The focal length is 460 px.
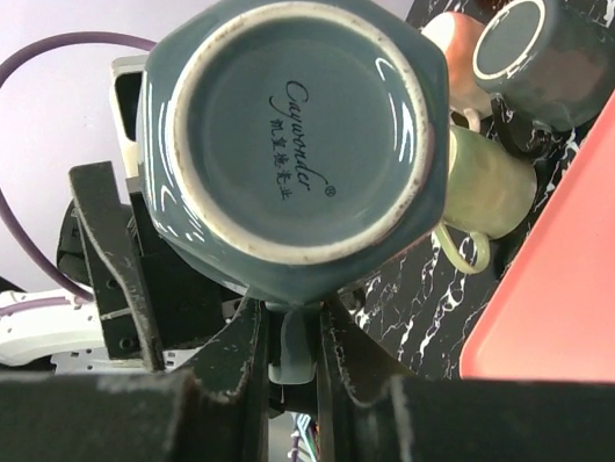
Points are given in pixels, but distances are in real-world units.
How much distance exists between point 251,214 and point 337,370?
0.031 metres

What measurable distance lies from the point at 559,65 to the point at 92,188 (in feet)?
1.109

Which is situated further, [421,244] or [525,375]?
[421,244]

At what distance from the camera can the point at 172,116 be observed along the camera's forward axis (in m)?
0.077

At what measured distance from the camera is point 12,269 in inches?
28.61

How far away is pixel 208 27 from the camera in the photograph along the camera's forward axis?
0.268ft

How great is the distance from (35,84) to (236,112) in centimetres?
71.7

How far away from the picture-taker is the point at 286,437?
664 millimetres

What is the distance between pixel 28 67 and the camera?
64.5 cm

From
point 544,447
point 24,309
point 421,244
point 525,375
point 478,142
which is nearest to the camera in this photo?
point 544,447

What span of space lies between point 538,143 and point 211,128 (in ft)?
1.354

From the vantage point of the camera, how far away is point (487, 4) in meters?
0.554

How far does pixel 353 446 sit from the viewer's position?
0.175 ft

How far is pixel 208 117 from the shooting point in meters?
0.081

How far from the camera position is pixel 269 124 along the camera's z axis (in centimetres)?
8.3

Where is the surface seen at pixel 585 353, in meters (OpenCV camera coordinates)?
(0.196, 0.086, 0.319)

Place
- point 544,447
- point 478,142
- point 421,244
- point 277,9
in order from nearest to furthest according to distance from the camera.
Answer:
1. point 544,447
2. point 277,9
3. point 478,142
4. point 421,244

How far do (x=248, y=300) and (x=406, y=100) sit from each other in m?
0.066

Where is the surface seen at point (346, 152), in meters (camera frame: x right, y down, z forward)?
(0.007, -0.014, 0.084)

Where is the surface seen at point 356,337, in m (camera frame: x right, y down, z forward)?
(0.010, 0.022, 0.096)

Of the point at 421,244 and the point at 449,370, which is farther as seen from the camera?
the point at 421,244

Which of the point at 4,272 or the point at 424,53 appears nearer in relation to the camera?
the point at 424,53

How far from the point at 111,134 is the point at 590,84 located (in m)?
0.633
